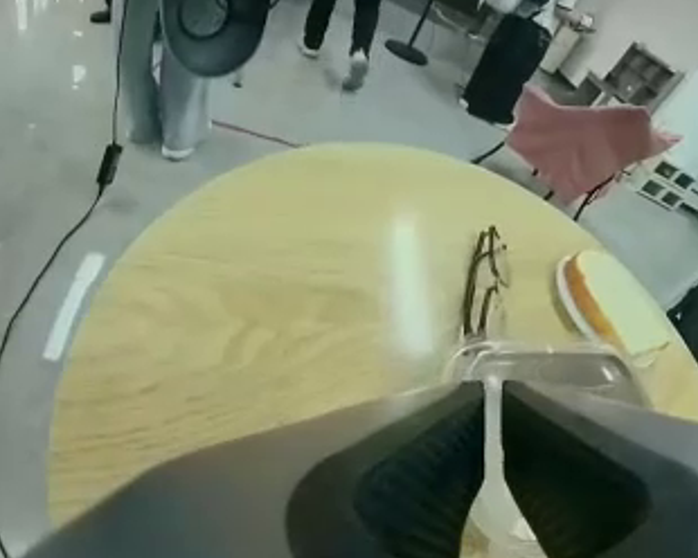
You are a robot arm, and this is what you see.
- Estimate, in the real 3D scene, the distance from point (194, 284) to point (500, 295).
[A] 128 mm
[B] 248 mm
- B
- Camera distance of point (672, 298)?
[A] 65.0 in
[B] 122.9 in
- A
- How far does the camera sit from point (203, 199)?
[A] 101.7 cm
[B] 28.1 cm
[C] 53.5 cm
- B
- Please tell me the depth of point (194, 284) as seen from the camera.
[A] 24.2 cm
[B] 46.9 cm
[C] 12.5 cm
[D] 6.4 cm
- A
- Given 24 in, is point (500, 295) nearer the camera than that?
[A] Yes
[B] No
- A
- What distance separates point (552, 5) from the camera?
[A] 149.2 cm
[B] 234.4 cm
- A
